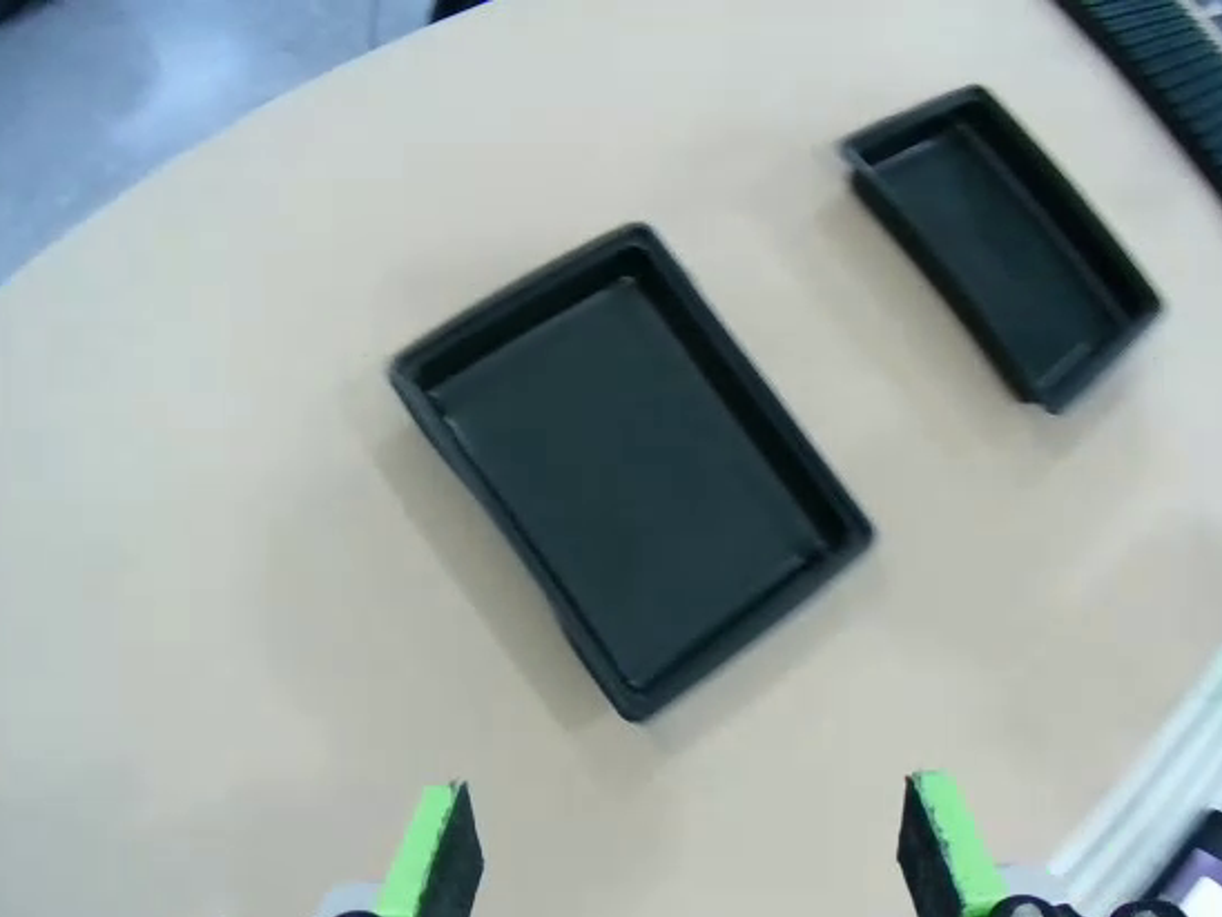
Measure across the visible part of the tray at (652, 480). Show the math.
Physical span ≈ 18.4 cm
Edge pixels: (509, 289), (755, 634)
Span in pixels = √((755 - 509)² + (634 - 289)²) = 424 px
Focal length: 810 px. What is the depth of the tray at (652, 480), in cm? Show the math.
Distance = focal length × physical span / span in pixels = 810 × 18.4 / 424 = 35.2 cm
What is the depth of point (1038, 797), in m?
0.382
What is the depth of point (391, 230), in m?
0.362
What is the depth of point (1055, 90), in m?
0.485
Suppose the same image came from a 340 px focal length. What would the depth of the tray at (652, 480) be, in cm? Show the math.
Distance = focal length × physical span / span in pixels = 340 × 18.4 / 424 = 14.8 cm
